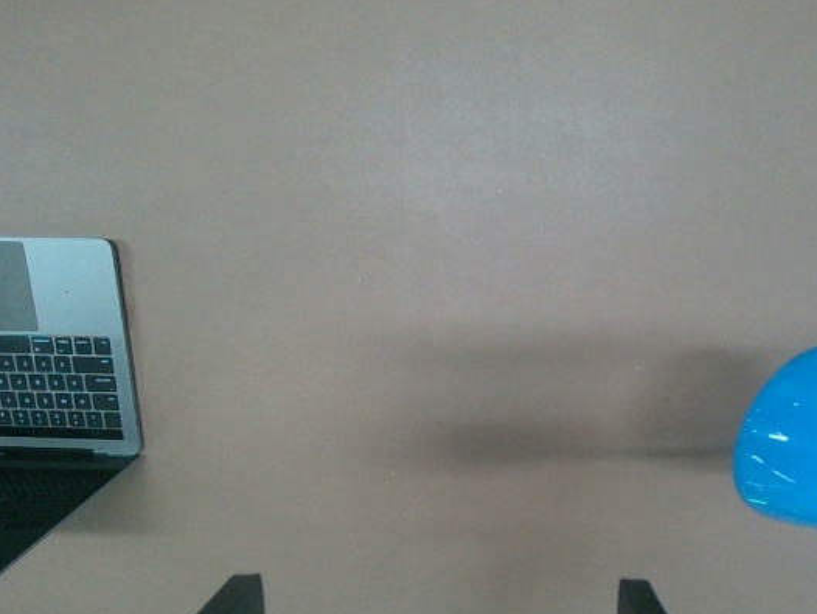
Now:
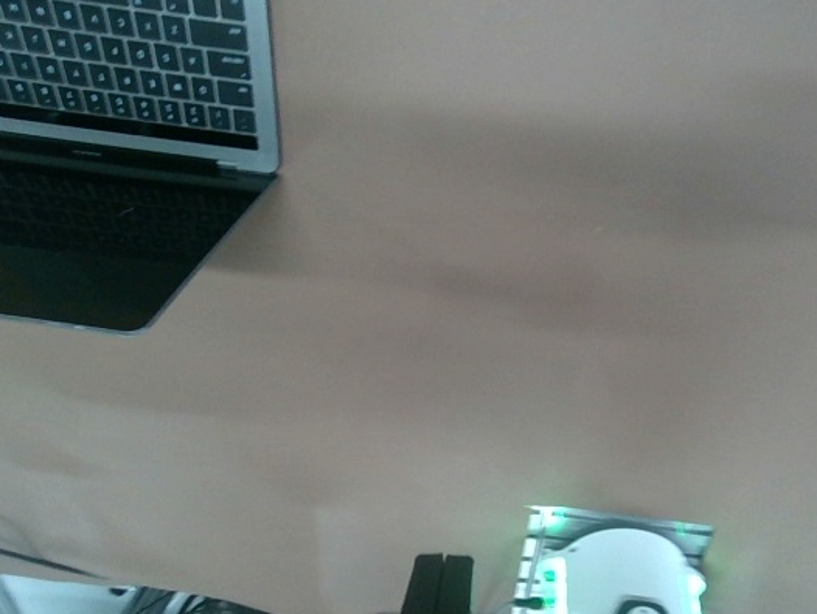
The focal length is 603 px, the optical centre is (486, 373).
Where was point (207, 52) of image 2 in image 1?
[85, 376]
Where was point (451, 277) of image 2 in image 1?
[285, 523]
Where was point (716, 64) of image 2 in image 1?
[449, 349]
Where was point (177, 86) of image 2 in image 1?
[63, 400]
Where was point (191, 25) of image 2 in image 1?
[74, 360]
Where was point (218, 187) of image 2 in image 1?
[88, 469]
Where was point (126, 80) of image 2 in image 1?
[26, 399]
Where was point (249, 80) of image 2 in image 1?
[115, 391]
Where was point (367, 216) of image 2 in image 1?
[212, 481]
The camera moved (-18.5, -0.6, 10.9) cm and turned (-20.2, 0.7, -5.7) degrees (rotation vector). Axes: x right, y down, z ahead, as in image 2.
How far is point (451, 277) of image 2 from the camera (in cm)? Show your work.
Same point in image 1: (285, 523)
Lens distortion: small
Without the rotation = (285, 523) rotated by (20.2, -0.7, 5.7) degrees = (277, 287)
Disparity in x = 277 − 451 = -174 px
Pixels from centre = 277 − 486 = -209 px
Depth = (focal length × move right − pixels from centre × move ahead) ÷ disparity = (603 × (-18.5) − (-209) × 10.9) ÷ (-174) = (-11155.5 − (-2278.1)) ÷ (-174) = -8877.4 ÷ (-174) = 51.0 cm
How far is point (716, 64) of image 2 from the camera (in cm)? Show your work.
Same point in image 1: (449, 349)
Lens distortion: small
Without the rotation = (449, 349) rotated by (20.2, -0.7, 5.7) degrees = (452, 119)
Disparity in x = 452 − 716 = -264 px
Pixels from centre = 452 − 486 = -34 px
Depth = (focal length × move right − pixels from centre × move ahead) ÷ disparity = (603 × (-18.5) − (-34) × 10.9) ÷ (-264) = (-11155.5 − (-370.6)) ÷ (-264) = -10784.9 ÷ (-264) = 40.9 cm
